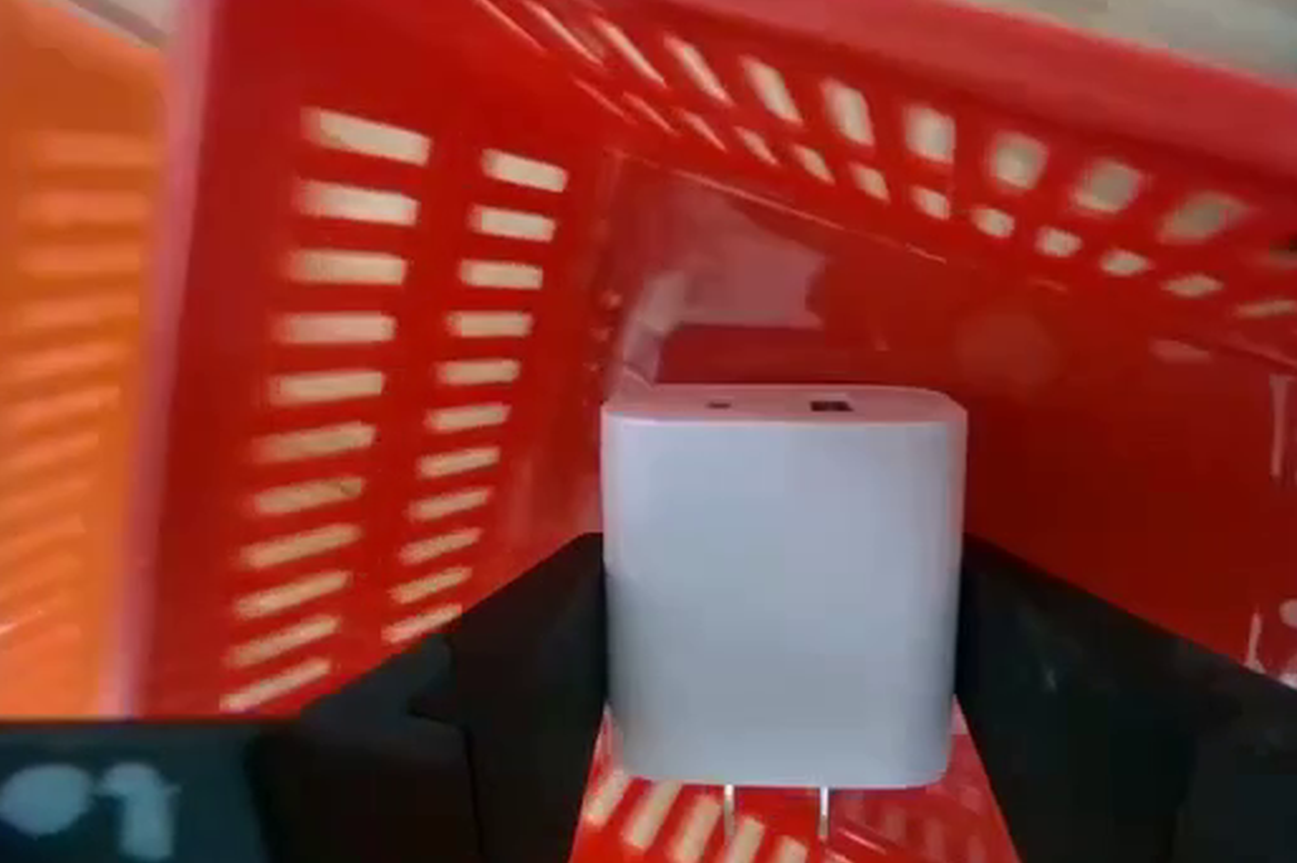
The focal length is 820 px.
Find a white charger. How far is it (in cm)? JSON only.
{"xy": [780, 485], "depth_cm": 9.2}
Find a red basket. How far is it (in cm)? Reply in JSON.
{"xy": [571, 180], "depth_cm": 12.4}
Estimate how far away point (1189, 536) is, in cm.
10.8
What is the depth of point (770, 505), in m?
0.092
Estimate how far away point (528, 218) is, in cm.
12.1
